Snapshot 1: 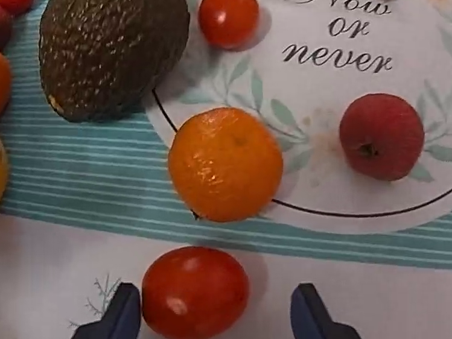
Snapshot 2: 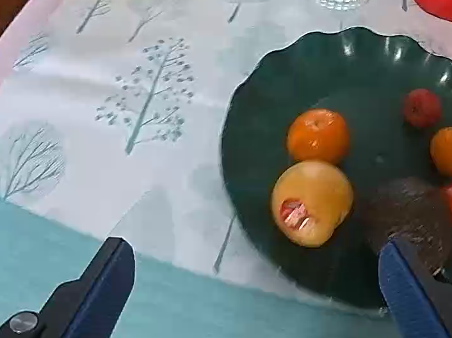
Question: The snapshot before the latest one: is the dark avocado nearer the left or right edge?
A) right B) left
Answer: B)

